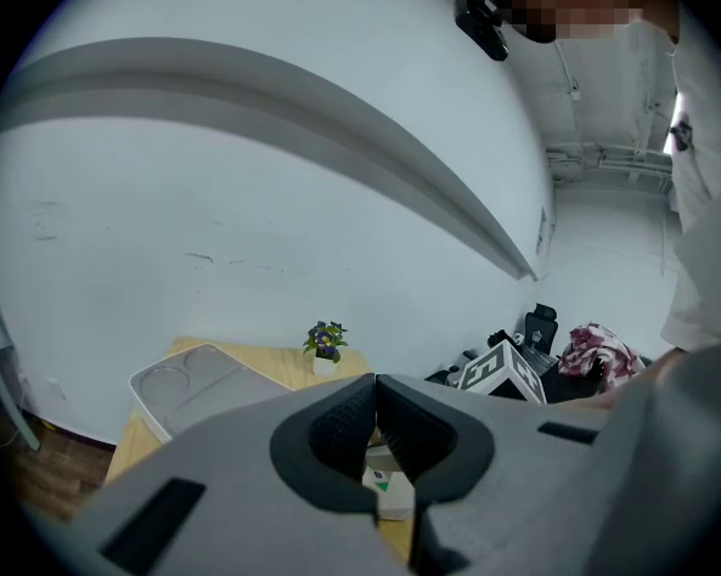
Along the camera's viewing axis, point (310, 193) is 0.503 metres out.
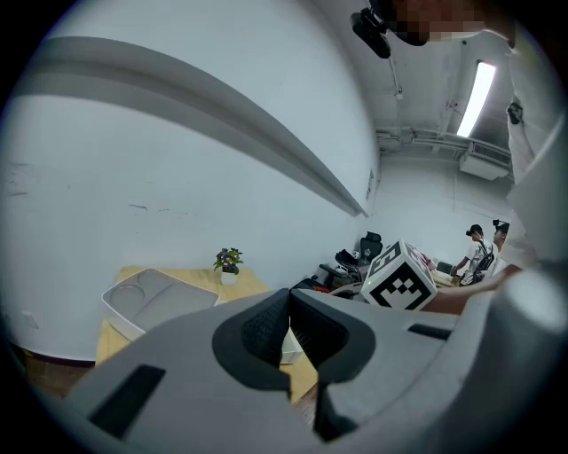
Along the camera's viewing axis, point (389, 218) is 2.472 metres out.
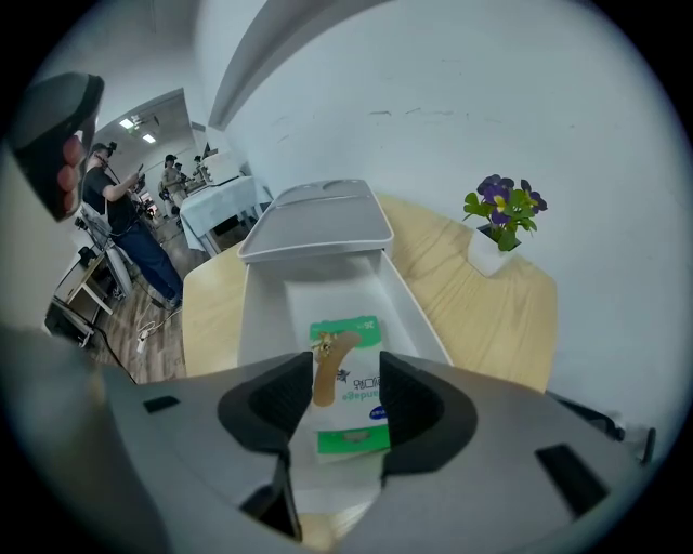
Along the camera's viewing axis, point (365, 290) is 0.215 metres out.
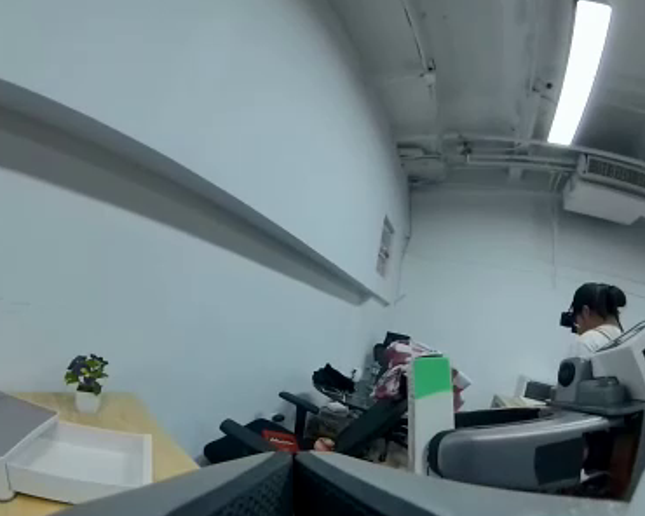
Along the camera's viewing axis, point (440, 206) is 3.323 metres out.
